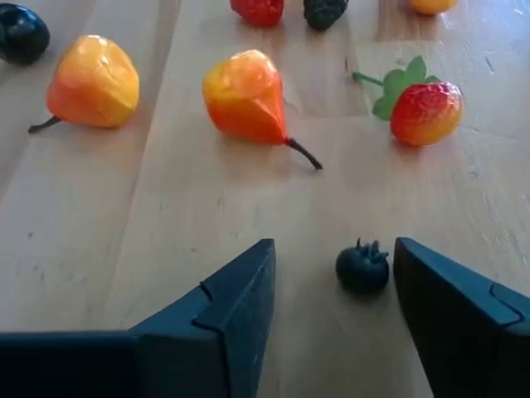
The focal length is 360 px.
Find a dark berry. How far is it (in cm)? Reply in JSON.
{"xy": [362, 264], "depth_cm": 10.3}
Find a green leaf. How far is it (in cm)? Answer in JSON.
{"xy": [416, 70], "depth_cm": 13.2}
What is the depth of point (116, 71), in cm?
12.9
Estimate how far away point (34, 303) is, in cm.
10.5
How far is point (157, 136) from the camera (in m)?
0.139
